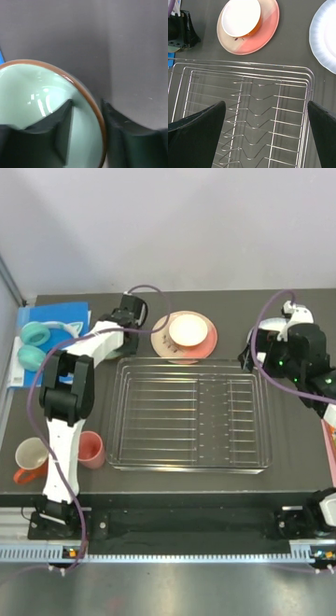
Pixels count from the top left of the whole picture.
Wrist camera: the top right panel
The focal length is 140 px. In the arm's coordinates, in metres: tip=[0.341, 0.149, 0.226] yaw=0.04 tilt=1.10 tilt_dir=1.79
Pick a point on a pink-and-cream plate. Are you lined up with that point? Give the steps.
Pink-and-cream plate: pixel (263, 28)
Where the gripper would land if it went straight down: (294, 108)
Error right in the image ~ -0.081 m
Error up in the image ~ 0.227 m
Image right, in the arm's axes = (cos(yaw), sin(yaw)) = (cos(0.04), sin(0.04)) = (0.999, 0.040)
Image up, in the arm's axes = (-sin(yaw), cos(yaw)) = (-0.040, 0.999)
Move = error right * image right + error up * image up = -0.081 * (0.999, 0.040) + 0.227 * (-0.040, 0.999) = (-0.090, 0.224) m
New position = tip + move = (0.341, 0.149) + (-0.090, 0.224) = (0.251, 0.373) m
Length of the move = sqrt((-0.090)**2 + 0.224**2) = 0.241 m
Lined up (within 0.02 m)? 0.241 >= 0.02, so no
